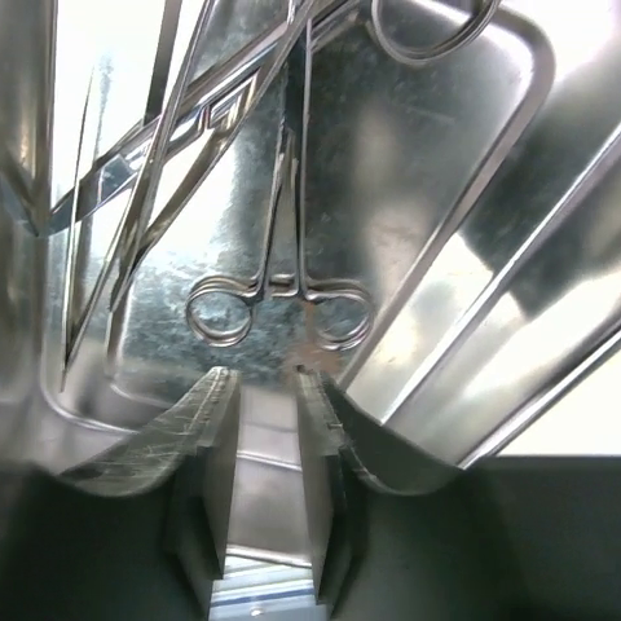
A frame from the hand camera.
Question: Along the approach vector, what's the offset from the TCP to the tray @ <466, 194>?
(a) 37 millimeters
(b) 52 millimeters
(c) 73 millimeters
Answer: a

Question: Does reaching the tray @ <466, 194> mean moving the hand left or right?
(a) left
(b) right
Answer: b

